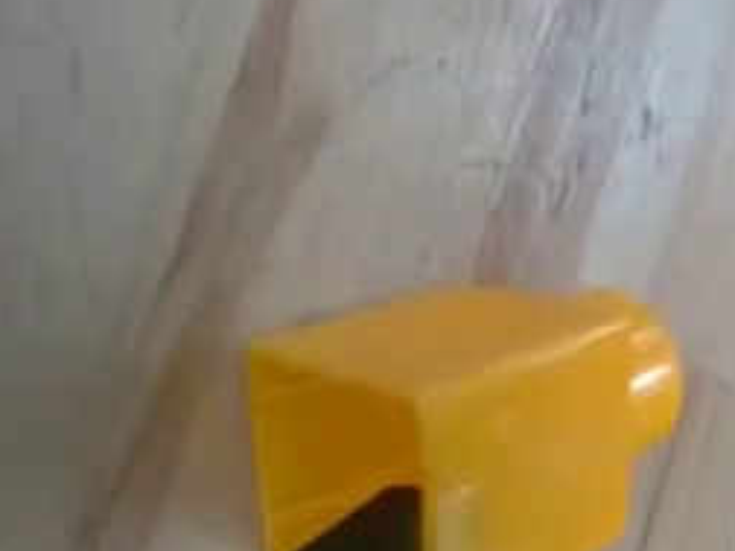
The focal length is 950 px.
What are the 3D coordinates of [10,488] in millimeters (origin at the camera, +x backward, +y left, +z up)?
(-100, 36, -22)

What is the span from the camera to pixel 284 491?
4.55 inches

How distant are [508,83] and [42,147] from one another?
7.0 cm

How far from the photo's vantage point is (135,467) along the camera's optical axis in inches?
4.28

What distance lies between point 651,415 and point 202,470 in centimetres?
5.9

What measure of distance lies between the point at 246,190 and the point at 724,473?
0.142m

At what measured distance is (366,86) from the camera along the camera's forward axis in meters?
0.123

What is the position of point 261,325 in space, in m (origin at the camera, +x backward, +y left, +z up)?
(-0.118, 0.013, -0.006)

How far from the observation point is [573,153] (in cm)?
15.3

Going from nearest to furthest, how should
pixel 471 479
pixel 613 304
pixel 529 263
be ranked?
pixel 471 479 < pixel 613 304 < pixel 529 263

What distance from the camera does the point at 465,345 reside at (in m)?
0.109

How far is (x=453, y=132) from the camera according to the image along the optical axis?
0.135 meters

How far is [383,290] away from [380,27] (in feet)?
0.112

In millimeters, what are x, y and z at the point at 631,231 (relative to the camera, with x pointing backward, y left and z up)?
(-167, -48, 8)

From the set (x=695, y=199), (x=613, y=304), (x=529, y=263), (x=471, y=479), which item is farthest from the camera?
(x=695, y=199)

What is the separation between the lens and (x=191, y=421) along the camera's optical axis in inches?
4.45

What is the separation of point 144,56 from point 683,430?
13.4cm

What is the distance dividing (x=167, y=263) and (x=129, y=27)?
25 millimetres

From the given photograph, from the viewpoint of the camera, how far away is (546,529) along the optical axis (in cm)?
11.0

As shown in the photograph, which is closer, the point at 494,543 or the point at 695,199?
the point at 494,543

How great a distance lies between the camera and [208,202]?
111 millimetres

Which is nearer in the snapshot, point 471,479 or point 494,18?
point 471,479

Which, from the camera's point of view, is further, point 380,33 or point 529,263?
point 529,263
